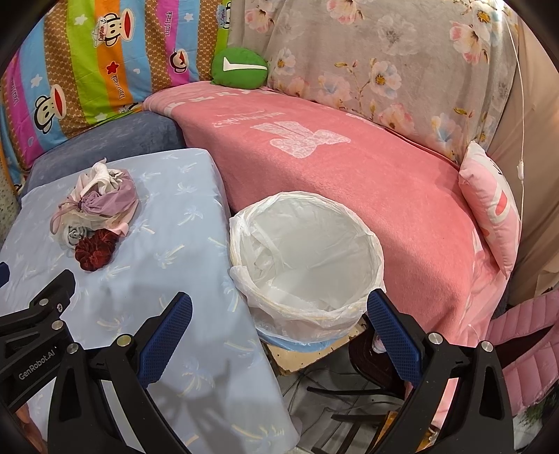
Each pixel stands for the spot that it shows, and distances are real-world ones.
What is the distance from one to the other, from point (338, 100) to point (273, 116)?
1.527ft

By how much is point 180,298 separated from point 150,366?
0.041m

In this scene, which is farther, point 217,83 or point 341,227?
point 217,83

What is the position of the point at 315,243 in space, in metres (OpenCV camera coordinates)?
(0.075, 0.020, 0.469)

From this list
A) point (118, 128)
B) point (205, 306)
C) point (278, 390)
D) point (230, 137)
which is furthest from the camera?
point (118, 128)

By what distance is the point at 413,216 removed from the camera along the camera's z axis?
388 mm

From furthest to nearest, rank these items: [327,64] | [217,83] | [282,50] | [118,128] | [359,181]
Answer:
1. [217,83]
2. [282,50]
3. [327,64]
4. [118,128]
5. [359,181]

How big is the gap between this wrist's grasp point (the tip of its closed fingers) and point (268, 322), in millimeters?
150

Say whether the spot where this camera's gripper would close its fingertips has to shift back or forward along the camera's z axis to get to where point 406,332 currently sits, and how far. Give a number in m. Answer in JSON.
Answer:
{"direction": "back", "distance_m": 0.058}

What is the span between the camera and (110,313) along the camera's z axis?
20.7cm

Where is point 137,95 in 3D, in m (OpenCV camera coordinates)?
(-0.751, -0.730, 0.770)

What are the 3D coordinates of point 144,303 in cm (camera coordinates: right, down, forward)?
(-17.8, 8.9, 23.1)

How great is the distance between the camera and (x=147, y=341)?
0.215ft

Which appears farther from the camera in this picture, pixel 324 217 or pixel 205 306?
pixel 324 217

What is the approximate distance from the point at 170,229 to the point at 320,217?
0.282 m

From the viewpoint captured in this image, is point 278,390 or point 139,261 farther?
point 139,261

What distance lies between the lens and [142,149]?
66.9cm

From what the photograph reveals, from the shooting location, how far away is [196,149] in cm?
53.6

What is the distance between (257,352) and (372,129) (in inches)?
35.07

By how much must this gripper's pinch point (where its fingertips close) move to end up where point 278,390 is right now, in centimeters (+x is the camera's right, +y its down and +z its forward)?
(-0.4, 13.7, 6.7)

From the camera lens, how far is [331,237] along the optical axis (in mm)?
440

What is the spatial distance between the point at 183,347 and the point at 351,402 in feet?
3.042

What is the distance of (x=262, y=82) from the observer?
43.29 inches

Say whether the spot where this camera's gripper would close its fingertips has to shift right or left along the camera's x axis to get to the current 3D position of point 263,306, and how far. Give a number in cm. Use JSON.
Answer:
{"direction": "left", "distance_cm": 2.1}

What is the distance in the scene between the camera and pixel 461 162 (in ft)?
2.127

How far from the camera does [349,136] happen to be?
2.106ft

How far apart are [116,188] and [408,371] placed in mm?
416
